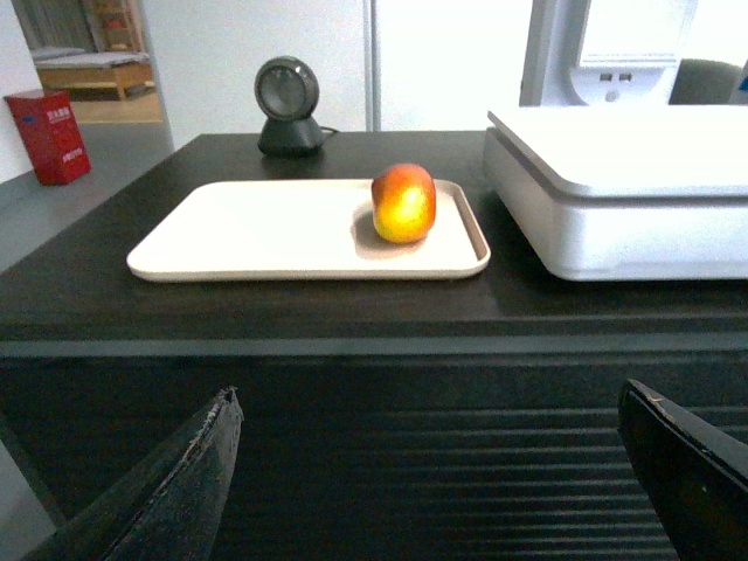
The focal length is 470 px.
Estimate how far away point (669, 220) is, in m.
0.317
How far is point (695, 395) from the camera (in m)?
0.356
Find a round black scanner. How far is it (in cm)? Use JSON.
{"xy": [289, 106], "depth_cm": 68.1}
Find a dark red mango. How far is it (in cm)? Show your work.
Position in the image: (404, 202)
Endpoints: (372, 204), (436, 204)
Size in the image = 436 - 372 = 64 px
Physical size ≈ 5.7 cm
Depth = focal length · physical size / size in the image = 470 · 5.7 / 64 = 41.9 cm
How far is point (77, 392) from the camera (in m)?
0.357
